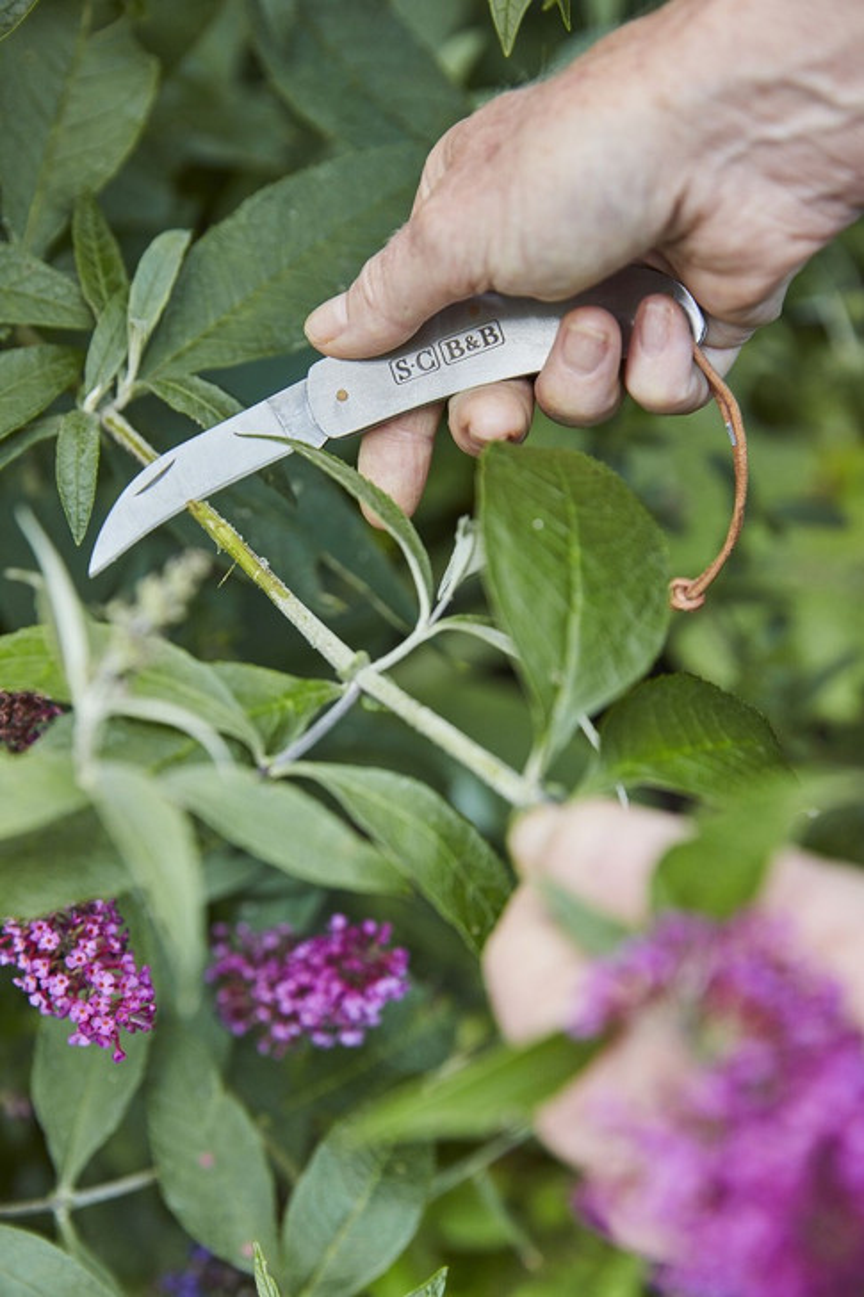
Out of the stainless steel blade at pixel (205, 469) and the pocket knife at pixel (373, 394), which has the greater longest dimension? pocket knife
What would you say the width of the green leaf at pixel (570, 581) is, in centimeters? Leave out the unit. 4
Would the stainless steel blade at pixel (205, 469) go between two walls 3.7 cm apart? (Y/N) Y
